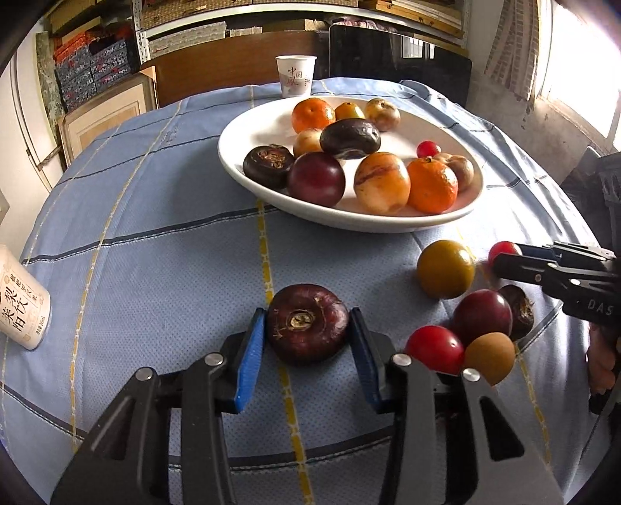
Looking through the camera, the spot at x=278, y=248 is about 15.9 centimetres away.
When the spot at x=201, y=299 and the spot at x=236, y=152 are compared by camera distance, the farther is the spot at x=236, y=152.
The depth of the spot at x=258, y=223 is 17.1 centimetres.
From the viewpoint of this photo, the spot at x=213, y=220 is 17.4 centimetres away.
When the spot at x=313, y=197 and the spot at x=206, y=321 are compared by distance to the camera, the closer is the spot at x=206, y=321.
